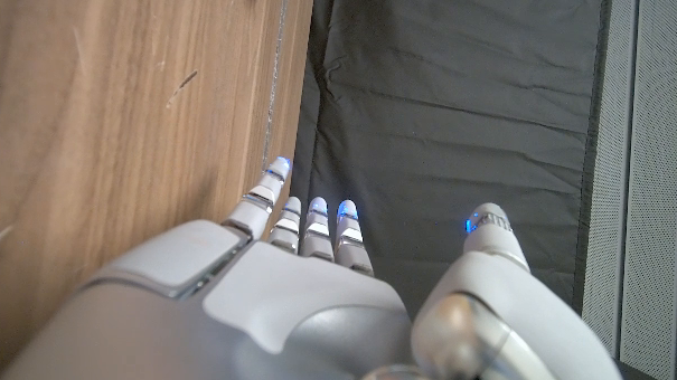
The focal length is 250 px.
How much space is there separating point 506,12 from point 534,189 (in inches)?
17.87

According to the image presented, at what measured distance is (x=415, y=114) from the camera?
2.096ft

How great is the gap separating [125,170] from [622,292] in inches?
70.13

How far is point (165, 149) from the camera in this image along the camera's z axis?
143 millimetres

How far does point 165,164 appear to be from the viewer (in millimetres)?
145

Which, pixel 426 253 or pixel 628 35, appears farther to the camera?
pixel 628 35

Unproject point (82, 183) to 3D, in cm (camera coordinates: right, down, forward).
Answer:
(-9.7, -0.2, 9.8)

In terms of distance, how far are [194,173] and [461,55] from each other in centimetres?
72.1

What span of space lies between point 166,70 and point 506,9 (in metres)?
0.88

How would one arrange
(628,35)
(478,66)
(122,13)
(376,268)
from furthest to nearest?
(628,35)
(478,66)
(376,268)
(122,13)

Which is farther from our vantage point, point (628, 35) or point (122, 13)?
point (628, 35)

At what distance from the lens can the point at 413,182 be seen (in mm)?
628

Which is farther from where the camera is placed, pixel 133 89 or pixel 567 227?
pixel 567 227

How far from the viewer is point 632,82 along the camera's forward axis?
47.66 inches

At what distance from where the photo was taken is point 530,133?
0.66m

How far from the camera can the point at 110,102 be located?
10.6 cm

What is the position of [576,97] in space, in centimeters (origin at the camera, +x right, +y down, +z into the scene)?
(65.9, -23.5, 67.4)

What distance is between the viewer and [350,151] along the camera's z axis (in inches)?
24.57

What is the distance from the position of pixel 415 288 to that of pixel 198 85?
607mm

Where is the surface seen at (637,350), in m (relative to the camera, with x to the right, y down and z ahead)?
(1.270, 0.631, 0.997)

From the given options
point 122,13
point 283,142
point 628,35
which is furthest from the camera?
point 628,35

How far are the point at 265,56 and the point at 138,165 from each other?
0.23 metres

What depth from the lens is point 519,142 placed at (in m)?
0.65
